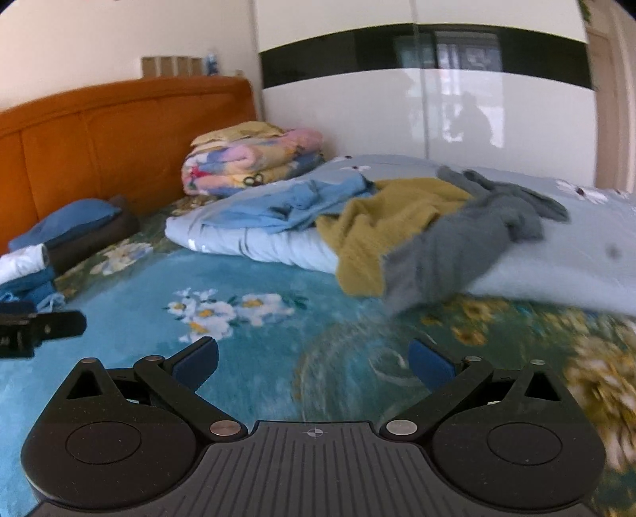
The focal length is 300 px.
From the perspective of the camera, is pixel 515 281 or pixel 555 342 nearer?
pixel 555 342

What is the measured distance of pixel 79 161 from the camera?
761mm

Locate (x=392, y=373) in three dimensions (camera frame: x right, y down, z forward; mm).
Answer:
(77, 99, 278)

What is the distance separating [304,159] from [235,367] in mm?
1176

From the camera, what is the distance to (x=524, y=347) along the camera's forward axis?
0.874ft

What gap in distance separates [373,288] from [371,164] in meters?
0.941

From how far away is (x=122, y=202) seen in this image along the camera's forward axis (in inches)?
32.42

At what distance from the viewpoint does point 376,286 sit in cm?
39.9

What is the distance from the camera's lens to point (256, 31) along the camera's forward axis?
152.0 cm

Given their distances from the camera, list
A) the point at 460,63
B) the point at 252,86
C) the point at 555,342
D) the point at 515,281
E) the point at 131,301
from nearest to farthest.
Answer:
the point at 555,342 → the point at 515,281 → the point at 131,301 → the point at 460,63 → the point at 252,86

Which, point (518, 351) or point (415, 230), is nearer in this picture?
point (518, 351)

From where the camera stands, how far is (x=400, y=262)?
0.363 meters

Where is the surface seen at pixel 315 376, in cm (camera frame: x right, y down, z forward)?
(0.0, 10.3, 28.8)

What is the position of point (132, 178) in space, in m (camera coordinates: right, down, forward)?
(-0.727, -0.380, 0.983)

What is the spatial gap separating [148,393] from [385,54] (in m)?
1.802

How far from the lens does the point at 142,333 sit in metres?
0.384

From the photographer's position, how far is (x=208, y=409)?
2.50 inches

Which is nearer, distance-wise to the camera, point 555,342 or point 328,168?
point 555,342

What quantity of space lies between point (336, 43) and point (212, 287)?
1.667 m

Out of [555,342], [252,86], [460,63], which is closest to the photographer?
[555,342]

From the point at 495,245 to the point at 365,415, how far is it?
278 mm

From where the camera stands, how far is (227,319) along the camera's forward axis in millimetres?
401

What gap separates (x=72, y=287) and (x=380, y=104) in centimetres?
164.7
